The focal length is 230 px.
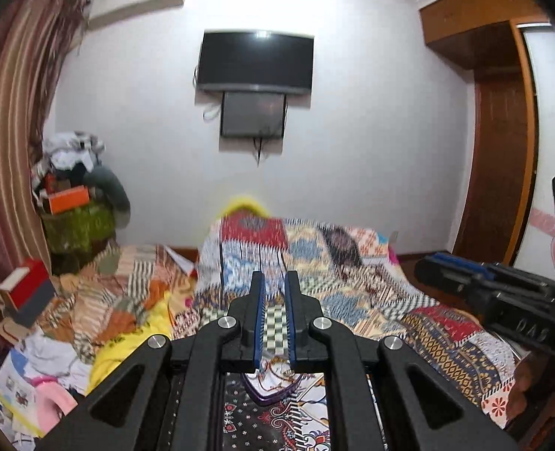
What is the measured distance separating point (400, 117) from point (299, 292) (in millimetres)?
1860

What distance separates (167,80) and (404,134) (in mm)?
1781

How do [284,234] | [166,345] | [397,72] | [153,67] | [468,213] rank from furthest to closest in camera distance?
[468,213]
[397,72]
[153,67]
[284,234]
[166,345]

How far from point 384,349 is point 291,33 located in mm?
1666

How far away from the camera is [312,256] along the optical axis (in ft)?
2.585

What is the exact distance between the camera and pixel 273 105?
127.1 cm

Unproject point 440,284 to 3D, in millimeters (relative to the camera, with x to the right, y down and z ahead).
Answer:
(104, 38, 117)

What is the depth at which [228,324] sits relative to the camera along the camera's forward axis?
0.078 meters

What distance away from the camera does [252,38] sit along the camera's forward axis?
43.19 inches

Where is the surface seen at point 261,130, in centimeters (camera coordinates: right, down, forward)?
(-9.8, -57.7, 132.1)

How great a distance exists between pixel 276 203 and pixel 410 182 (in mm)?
1137

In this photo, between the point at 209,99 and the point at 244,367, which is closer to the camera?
the point at 244,367

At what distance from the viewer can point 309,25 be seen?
113.9 centimetres

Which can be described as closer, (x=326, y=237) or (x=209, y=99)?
(x=326, y=237)

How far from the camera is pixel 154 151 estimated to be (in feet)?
4.351

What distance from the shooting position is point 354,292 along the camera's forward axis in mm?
557

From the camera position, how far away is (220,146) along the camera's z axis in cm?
139.0

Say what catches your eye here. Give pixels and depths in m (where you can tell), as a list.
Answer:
- TV (255,62): 1.163 m
- wooden wardrobe (500,129)
